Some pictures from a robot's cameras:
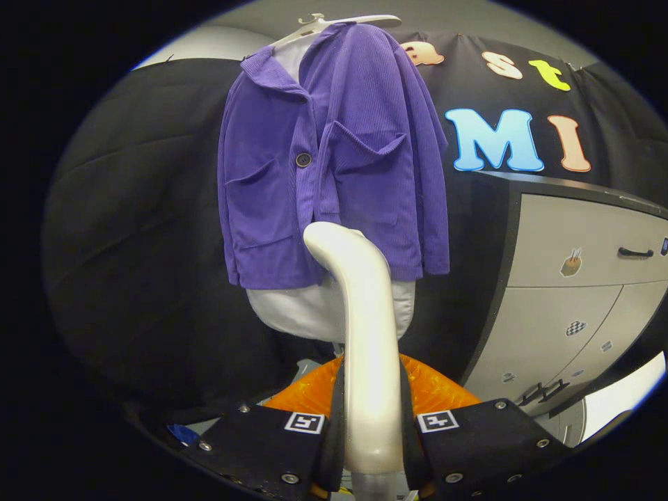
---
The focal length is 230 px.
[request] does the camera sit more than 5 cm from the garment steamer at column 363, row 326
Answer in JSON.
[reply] {"result": true}
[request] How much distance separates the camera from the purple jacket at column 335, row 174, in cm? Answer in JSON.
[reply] {"result_cm": 28.1}
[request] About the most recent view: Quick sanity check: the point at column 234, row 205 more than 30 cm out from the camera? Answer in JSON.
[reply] {"result": true}
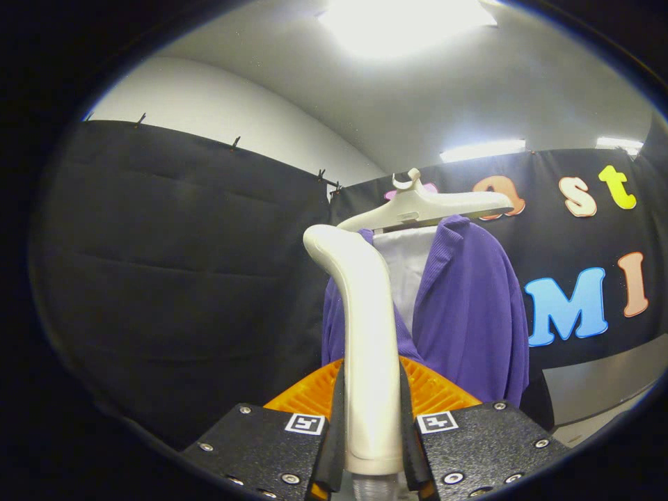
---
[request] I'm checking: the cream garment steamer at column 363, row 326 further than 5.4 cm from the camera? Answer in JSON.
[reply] {"result": true}
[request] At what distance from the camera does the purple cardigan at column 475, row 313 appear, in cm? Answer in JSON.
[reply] {"result_cm": 27.0}
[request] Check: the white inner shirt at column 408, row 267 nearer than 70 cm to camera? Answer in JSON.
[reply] {"result": true}
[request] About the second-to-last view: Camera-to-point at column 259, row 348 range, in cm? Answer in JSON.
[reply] {"result_cm": 94.2}
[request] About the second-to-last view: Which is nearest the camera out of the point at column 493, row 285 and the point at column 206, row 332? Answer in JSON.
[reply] {"result": "point at column 493, row 285"}
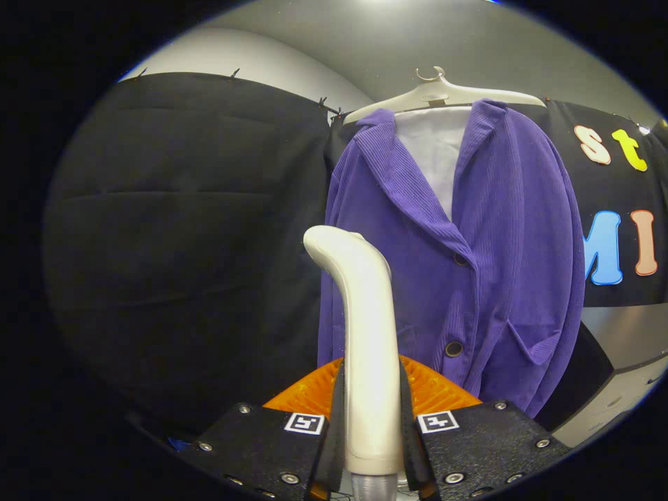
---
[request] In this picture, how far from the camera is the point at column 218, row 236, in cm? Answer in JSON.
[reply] {"result_cm": 64.3}
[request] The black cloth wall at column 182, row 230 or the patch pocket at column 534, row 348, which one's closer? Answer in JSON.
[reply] {"result": "patch pocket"}
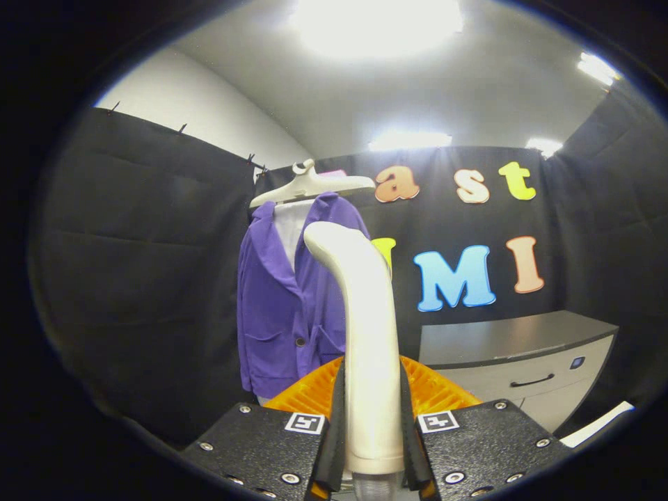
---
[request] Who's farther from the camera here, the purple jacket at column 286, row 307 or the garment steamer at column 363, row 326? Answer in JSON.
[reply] {"result": "purple jacket"}
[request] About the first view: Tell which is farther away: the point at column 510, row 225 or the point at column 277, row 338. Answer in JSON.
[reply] {"result": "point at column 277, row 338"}
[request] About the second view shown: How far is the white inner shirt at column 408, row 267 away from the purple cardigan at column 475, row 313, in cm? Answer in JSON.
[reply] {"result_cm": 14.0}
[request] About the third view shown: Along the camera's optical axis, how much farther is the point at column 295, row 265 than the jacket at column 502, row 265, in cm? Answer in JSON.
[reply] {"result_cm": 67.5}
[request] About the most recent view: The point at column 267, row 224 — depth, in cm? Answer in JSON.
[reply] {"result_cm": 56.2}
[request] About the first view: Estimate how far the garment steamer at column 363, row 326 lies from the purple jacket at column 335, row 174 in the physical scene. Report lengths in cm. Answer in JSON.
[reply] {"result_cm": 23.2}
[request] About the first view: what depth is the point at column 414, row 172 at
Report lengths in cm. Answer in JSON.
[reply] {"result_cm": 27.3}
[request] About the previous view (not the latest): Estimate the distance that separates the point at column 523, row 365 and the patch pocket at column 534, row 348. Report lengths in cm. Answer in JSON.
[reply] {"result_cm": 2.7}
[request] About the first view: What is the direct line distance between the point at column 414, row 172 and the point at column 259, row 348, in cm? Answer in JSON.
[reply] {"result_cm": 103.5}
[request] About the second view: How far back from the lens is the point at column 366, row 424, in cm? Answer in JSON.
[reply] {"result_cm": 7.3}
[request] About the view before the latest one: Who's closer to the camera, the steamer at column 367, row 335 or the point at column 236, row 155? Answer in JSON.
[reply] {"result": "steamer at column 367, row 335"}
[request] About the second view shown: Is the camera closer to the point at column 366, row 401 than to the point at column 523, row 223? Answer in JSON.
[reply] {"result": true}
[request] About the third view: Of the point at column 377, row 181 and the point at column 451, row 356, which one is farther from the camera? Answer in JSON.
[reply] {"result": "point at column 377, row 181"}
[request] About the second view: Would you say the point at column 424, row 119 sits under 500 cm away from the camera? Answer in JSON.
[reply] {"result": true}
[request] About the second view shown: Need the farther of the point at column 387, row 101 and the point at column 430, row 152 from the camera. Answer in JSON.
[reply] {"result": "point at column 430, row 152"}
